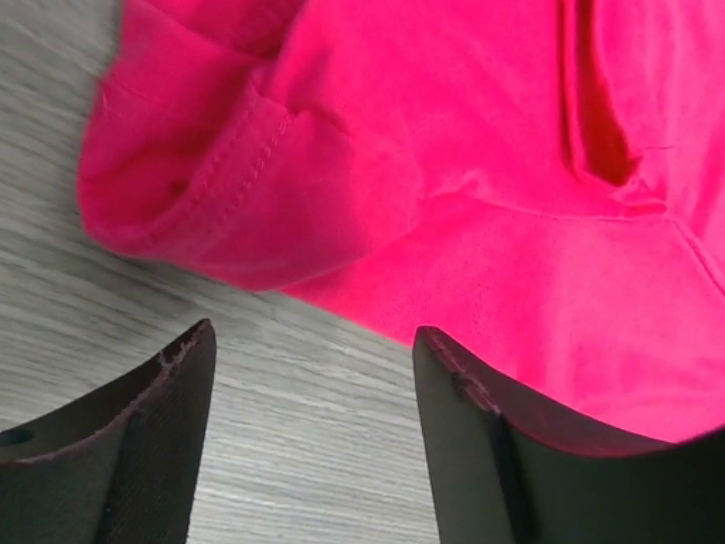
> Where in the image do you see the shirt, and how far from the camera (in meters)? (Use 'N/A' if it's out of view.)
<443, 115>, 0.19 m
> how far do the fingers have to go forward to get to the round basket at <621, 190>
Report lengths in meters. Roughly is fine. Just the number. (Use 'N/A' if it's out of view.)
N/A
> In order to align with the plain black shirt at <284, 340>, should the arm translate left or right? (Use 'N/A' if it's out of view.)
N/A
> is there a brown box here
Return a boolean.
false
